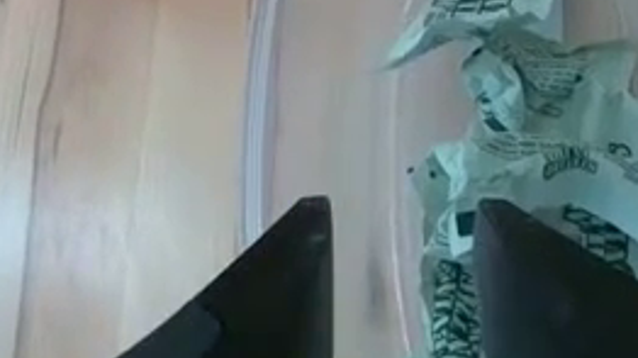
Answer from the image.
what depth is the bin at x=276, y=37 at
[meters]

Its depth is about 0.24 m.

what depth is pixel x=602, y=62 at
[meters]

Its depth is about 0.18 m.

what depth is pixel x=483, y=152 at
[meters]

Its depth is about 0.16 m.

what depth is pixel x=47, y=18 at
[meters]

Its depth is about 0.30 m.

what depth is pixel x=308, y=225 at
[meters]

Its depth is about 0.10 m.

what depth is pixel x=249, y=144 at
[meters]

Its depth is about 0.24 m.

